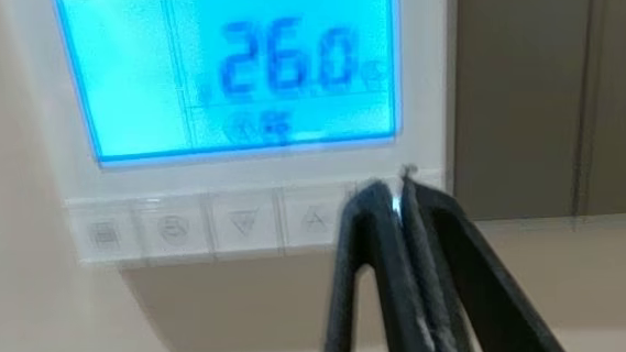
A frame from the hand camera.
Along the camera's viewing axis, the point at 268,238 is 16.2 cm out.
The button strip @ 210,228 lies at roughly 16.1 cm from the camera.
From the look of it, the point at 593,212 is 16.2 cm from the camera.
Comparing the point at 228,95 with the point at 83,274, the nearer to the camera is the point at 228,95.
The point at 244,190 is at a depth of 15.7 cm.
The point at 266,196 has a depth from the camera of 15.8 cm.
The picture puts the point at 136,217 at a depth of 15.9 cm.
